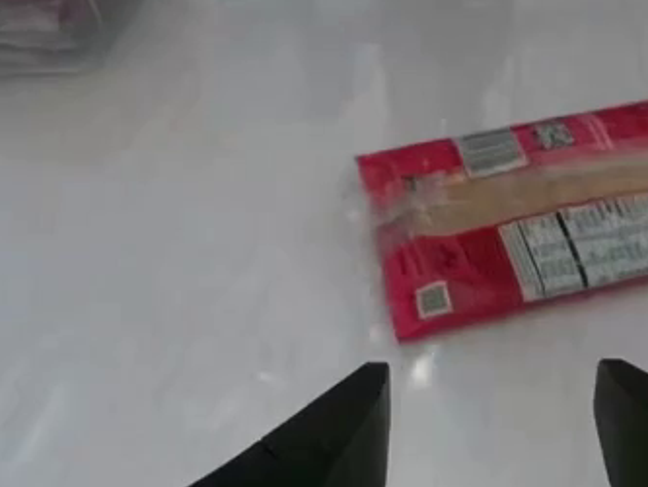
In terms of distance to the camera, between the surface at (125, 349) and the surface at (69, 205) the larger belongs to the surface at (69, 205).
From the lens, the surface at (401, 464) is about 20.6 centimetres away.
Along the optical axis, the surface at (477, 67) is offset behind the surface at (625, 476) by 26.9 centimetres.
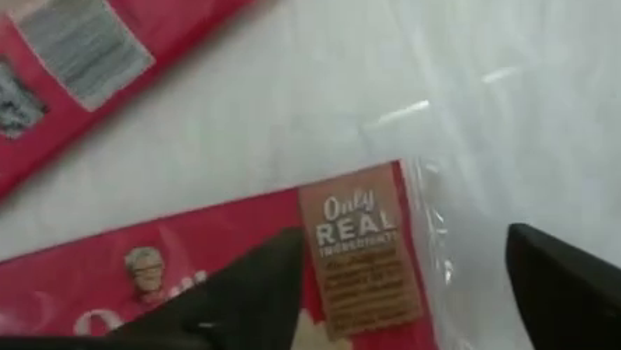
In terms of distance to the camera, between the surface at (11, 48) and the surface at (413, 343) the larger belongs to the surface at (11, 48).
From the lens, the surface at (302, 244) is about 10.1 centimetres away.
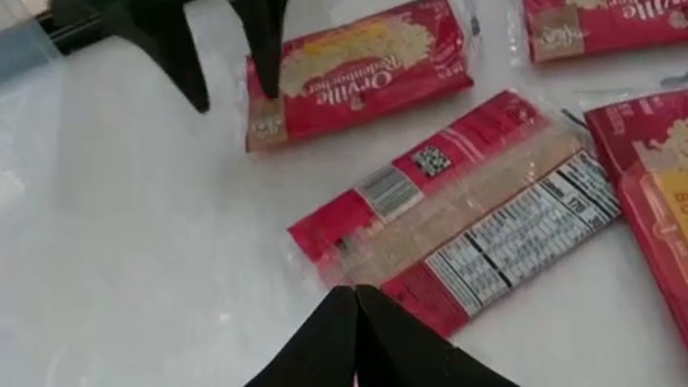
In terms of distance to the camera, between the surface at (526, 30) and the surface at (384, 319) the larger belongs to the surface at (526, 30).
From the lens, the surface at (103, 120) is about 41.3 centimetres away.
